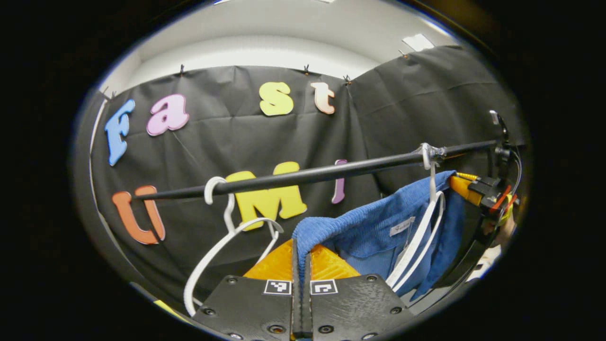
Comparing the surface at (200, 203) and the surface at (254, 242), the smaller distance from the camera belongs to the surface at (200, 203).
The camera sees the surface at (289, 127) at a depth of 26.0 inches.
From where the picture was taken, the surface at (376, 113) is about 31.0 inches away.
The surface at (232, 138) is at a depth of 20.8 inches.
The image puts the surface at (183, 132) at a depth of 16.7 inches.
The surface at (196, 235) sits 17.0 inches from the camera.
